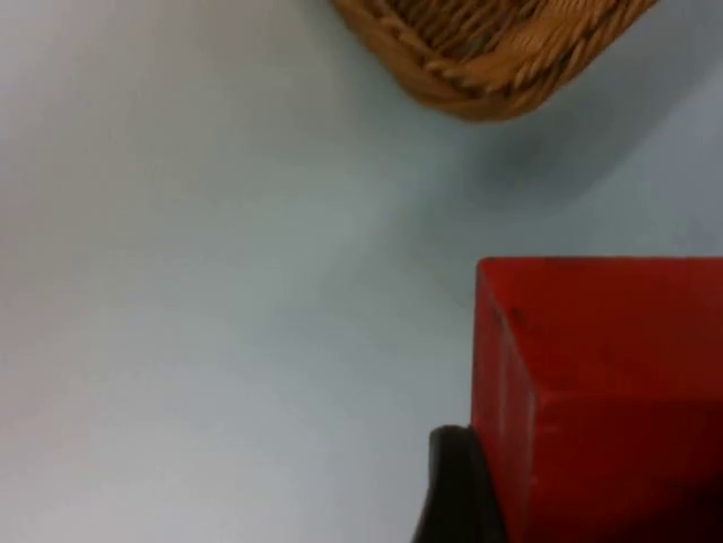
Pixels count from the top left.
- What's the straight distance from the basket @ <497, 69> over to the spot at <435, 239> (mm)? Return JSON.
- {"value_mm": 79}
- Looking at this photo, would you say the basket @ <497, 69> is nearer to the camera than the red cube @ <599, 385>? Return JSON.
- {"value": false}
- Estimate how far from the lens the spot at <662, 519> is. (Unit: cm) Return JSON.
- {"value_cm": 7.9}
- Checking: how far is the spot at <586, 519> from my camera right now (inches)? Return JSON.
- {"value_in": 3.1}
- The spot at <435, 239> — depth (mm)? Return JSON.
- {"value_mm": 303}
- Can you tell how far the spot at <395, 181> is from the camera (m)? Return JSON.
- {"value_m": 0.302}
